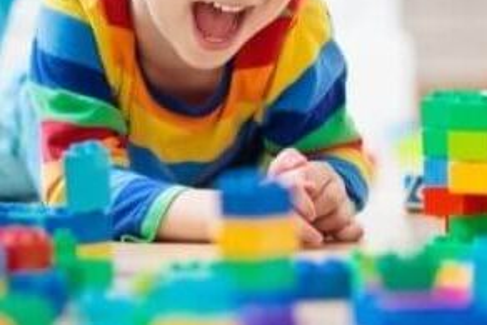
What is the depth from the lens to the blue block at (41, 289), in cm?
116.3
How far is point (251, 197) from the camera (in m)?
1.147
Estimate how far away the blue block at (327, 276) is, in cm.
120.6
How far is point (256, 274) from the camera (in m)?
1.143
